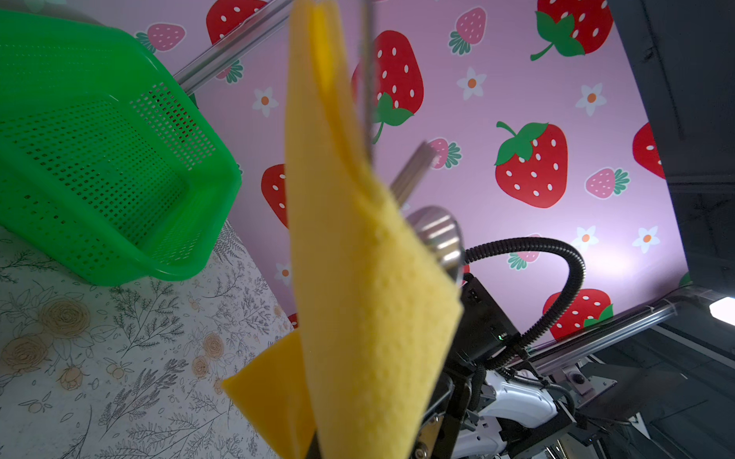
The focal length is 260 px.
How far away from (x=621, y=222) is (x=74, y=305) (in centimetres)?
100.2

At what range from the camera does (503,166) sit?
0.647 m

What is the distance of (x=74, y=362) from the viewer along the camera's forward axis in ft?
0.752

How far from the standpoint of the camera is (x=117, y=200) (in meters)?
0.355

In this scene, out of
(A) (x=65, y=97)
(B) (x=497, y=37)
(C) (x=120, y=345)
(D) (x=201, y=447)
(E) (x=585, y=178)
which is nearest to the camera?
(C) (x=120, y=345)

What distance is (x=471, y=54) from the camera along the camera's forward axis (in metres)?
0.609

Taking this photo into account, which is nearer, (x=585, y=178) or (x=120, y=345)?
(x=120, y=345)

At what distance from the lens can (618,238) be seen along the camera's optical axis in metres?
0.671

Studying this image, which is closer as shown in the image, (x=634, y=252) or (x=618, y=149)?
(x=618, y=149)

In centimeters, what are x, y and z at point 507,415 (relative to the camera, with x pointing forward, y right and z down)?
(38.6, 20.5, 25.7)

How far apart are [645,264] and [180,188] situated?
3.520 ft

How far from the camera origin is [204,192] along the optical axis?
50.1cm

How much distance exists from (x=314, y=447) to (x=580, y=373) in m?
0.895

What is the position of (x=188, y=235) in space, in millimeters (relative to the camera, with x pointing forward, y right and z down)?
(360, -255, 9)

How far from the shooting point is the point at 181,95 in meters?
0.476

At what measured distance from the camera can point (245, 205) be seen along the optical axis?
2.192 feet

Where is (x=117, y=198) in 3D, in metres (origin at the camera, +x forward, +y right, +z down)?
(0.355, -0.355, -0.042)

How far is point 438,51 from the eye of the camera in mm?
610

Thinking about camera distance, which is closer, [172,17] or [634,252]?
[172,17]

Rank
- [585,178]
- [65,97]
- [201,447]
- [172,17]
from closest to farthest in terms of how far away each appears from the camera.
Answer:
1. [201,447]
2. [65,97]
3. [172,17]
4. [585,178]

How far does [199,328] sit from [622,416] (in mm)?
814

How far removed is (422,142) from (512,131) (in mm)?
205

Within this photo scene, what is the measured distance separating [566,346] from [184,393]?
2.843 feet
